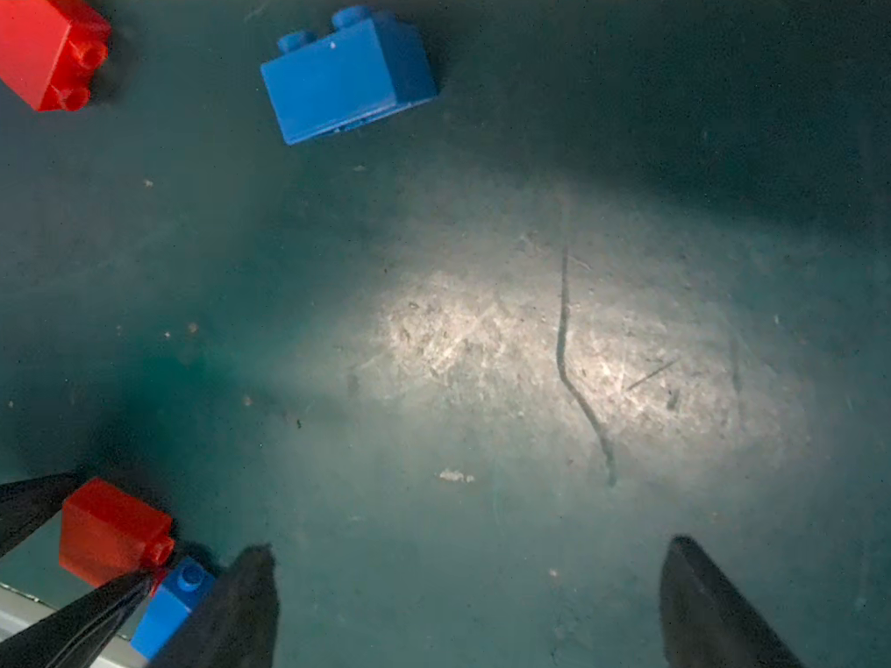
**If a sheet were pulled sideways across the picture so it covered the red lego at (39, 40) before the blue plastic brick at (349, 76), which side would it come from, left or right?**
left

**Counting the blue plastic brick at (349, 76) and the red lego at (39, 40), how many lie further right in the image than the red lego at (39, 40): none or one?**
one

